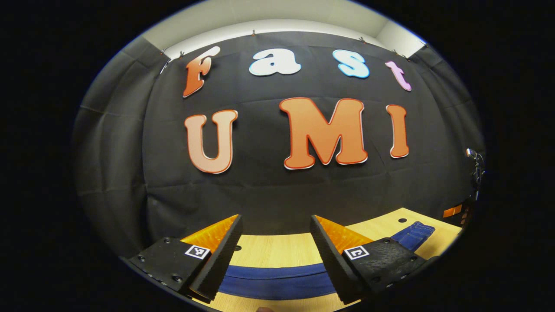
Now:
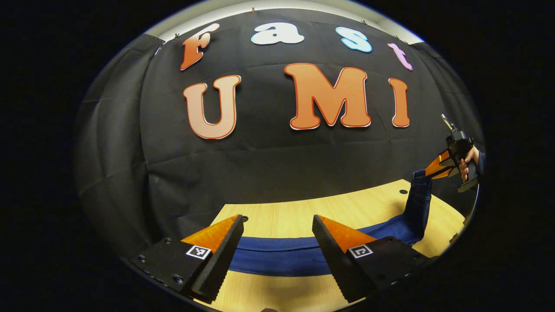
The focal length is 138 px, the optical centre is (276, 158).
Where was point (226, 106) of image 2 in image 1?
[224, 142]
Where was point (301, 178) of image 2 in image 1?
[295, 214]
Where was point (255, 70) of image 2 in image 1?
[251, 105]
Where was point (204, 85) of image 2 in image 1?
[204, 117]
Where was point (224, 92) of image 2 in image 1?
[222, 127]
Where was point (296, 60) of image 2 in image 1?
[292, 94]
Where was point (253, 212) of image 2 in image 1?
[247, 243]
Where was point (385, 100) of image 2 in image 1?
[382, 131]
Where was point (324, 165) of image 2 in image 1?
[319, 202]
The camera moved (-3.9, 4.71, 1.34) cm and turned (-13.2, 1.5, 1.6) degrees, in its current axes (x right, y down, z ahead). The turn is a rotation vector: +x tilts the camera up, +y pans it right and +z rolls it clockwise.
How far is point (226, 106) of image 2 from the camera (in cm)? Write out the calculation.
Same point in image 1: (224, 142)
Lens distortion: too large to triangulate
Estimated depth ≈ 53.5 cm
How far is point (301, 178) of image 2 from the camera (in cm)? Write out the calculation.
Same point in image 1: (295, 214)
Lens distortion: too large to triangulate
Estimated depth ≈ 66.7 cm
